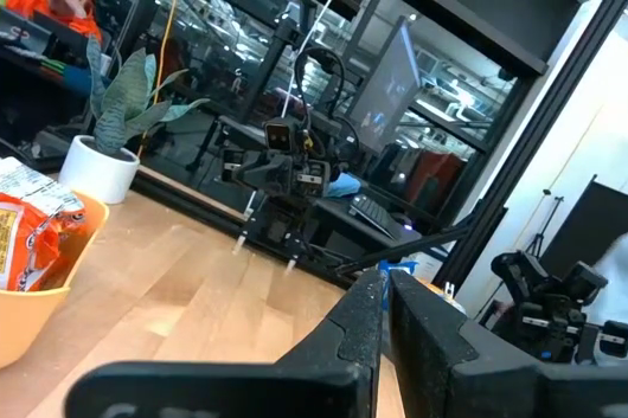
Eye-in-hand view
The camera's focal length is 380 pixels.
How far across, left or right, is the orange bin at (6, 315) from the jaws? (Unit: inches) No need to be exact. Probably 9 in to the left.
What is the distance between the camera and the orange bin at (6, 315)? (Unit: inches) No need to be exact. The orange bin at (6, 315) sits about 10 in away.
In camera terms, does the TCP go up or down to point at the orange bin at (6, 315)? Move down in the image.
